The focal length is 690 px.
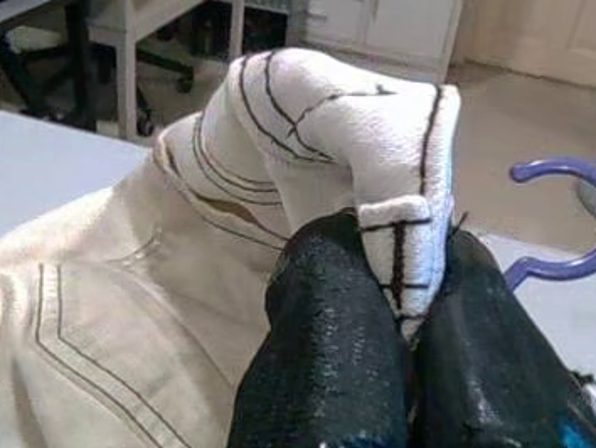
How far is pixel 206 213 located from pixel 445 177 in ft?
0.249

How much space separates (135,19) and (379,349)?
3.423 feet

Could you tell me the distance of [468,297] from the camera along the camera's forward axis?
7.0 cm

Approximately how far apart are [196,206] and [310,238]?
6.2 cm

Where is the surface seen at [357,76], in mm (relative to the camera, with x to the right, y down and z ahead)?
(8, -19, 86)

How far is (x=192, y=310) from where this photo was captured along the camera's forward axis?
147 mm

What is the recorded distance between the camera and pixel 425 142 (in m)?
0.076

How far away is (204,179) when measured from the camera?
13.7cm

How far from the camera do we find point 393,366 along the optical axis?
0.211ft

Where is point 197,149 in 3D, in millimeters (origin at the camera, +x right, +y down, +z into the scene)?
(-19, -14, 132)

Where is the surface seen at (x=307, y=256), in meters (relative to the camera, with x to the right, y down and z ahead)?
(0.001, 0.003, 0.073)

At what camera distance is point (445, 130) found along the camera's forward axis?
0.254 ft

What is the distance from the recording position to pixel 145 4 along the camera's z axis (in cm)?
103.3

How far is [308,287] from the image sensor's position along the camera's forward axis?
0.224ft

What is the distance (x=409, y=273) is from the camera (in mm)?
71
